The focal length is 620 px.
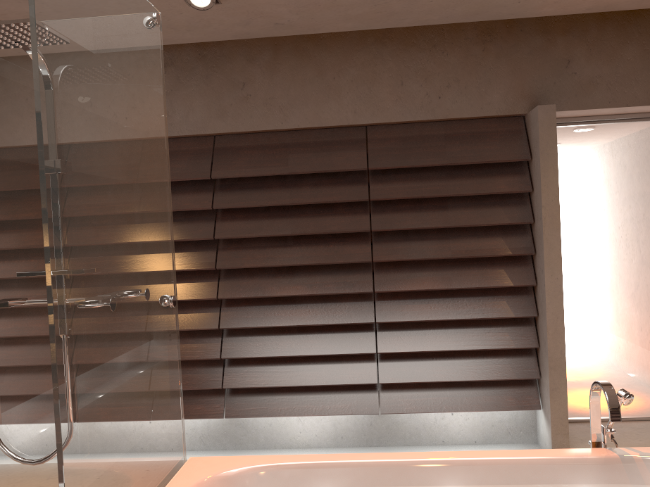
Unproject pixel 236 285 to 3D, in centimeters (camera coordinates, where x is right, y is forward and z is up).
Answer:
(-56, 395, -27)

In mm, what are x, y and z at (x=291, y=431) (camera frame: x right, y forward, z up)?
(-217, 4085, -1234)

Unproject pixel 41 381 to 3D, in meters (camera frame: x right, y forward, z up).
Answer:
(-1.10, 2.44, -0.54)

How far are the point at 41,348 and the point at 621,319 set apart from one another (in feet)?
11.3

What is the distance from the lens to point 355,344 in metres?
3.88

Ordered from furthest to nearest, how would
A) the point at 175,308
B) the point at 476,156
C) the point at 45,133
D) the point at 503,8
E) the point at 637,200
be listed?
the point at 637,200 > the point at 476,156 > the point at 503,8 > the point at 175,308 > the point at 45,133

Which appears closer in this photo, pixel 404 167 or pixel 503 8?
pixel 503 8

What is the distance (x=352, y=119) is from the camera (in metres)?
3.90

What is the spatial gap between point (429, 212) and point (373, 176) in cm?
42

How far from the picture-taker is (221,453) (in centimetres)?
407

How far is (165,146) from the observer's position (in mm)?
2355

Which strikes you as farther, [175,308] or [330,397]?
[330,397]

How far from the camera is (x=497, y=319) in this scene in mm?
3866

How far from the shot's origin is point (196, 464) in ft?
7.62

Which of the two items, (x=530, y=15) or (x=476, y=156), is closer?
(x=530, y=15)

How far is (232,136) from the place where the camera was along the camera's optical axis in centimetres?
405

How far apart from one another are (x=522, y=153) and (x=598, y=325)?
4.20ft

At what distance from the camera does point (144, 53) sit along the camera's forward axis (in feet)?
7.17

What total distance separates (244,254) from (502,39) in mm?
2073

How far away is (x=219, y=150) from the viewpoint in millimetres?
4003

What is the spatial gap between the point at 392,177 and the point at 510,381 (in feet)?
4.80

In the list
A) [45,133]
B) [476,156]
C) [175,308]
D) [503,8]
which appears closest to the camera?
[45,133]

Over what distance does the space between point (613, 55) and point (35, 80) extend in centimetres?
340
